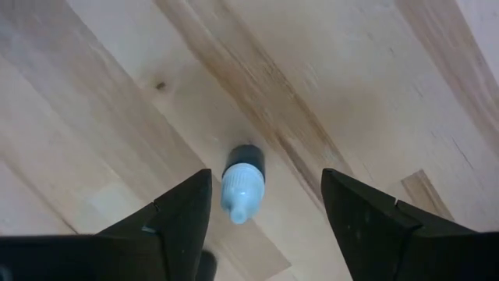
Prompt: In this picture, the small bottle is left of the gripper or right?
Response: left

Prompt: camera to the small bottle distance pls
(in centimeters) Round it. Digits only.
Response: 10

